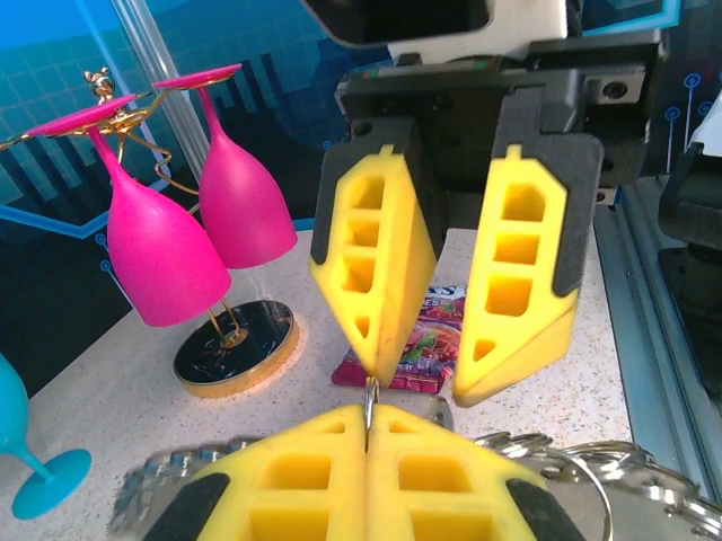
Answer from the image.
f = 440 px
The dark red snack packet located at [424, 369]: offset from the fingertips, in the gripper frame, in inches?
2.1 inches to the right, 7.7 inches down and 10.1 inches forward
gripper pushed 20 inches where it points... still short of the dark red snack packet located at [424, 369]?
nope
